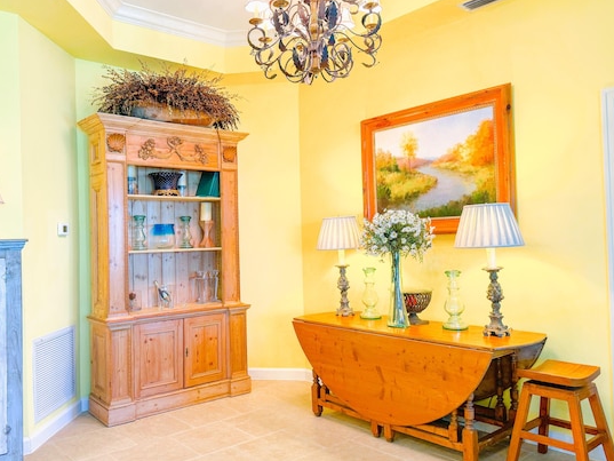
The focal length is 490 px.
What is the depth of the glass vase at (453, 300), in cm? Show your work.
Edge pixels: (455, 269), (455, 331)
True size ≈ 37.1 cm
Apparent size = 331 − 269 = 62 px
Depth = focal length × true size ÷ apparent size = 490 × 37.1 ÷ 62 = 293.2 cm
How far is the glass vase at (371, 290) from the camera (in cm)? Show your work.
Edge pixels: (370, 266), (370, 320)
True size ≈ 37.0 cm
Apparent size = 320 − 266 = 54 px
Depth = focal length × true size ÷ apparent size = 490 × 37.0 ÷ 54 = 335.7 cm
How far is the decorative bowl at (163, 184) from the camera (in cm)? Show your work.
Edge pixels: (148, 176), (182, 176)
True size ≈ 26.7 cm
Apparent size = 182 − 148 = 34 px
Depth = focal length × true size ÷ apparent size = 490 × 26.7 ÷ 34 = 384.8 cm
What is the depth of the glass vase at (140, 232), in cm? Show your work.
Edge pixels: (139, 214), (140, 249)
True size ≈ 26.9 cm
Apparent size = √((140 − 139)² + (249 − 214)²) = 35 px
Depth = focal length × true size ÷ apparent size = 490 × 26.9 ÷ 35 = 376.6 cm
